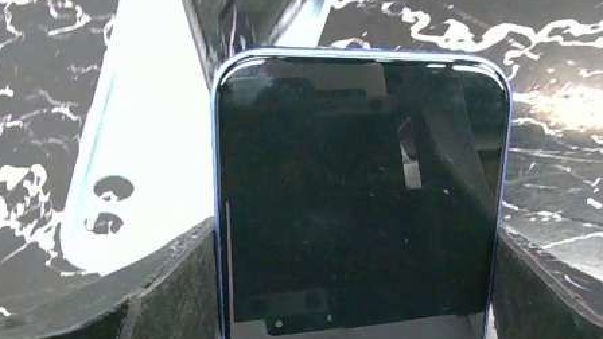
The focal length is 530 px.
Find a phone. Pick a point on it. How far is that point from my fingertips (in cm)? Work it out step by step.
Where the fingertips would meet: pixel (362, 237), depth ≈ 14.9 cm
Phone: pixel (360, 160), depth ≈ 12.6 cm
Ahead = object depth - fingertip depth = 12.6 - 14.9 = -2.3 cm
Right of the fingertips ≈ 0.0 cm
Down from the fingertips ≈ -2.1 cm
Distance = √(ahead² + right² + down²) = √((-2.3)² + 0.0² + (-2.1)²) = 3.1 cm
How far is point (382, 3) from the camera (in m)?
0.402
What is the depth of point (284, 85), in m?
0.119
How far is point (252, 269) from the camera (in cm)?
13.0
